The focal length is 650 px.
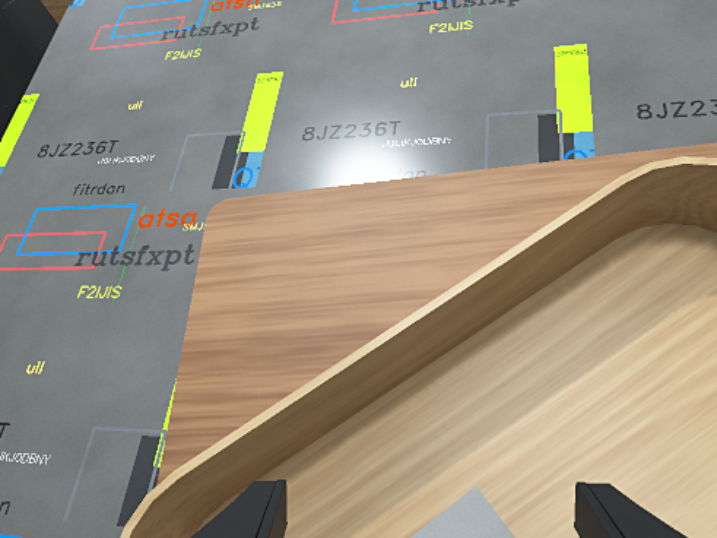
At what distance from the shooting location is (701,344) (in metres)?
0.246

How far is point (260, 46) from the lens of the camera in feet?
1.312

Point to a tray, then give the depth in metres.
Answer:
(555, 389), 0.251 metres

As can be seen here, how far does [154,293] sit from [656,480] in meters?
0.234

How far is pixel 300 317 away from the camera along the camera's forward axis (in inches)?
11.68

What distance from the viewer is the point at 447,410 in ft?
0.842

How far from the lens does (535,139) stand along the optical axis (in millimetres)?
317

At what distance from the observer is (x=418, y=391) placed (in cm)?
26.3

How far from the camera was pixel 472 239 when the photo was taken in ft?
0.972

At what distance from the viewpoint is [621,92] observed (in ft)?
1.046

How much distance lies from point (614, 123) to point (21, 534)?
321 millimetres

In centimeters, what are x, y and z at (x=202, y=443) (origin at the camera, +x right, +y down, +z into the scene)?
(-6.6, 7.4, 27.7)

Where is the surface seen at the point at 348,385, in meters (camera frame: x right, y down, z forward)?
(-0.004, 0.043, 0.242)

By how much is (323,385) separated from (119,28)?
0.330m

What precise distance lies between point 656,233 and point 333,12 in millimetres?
237
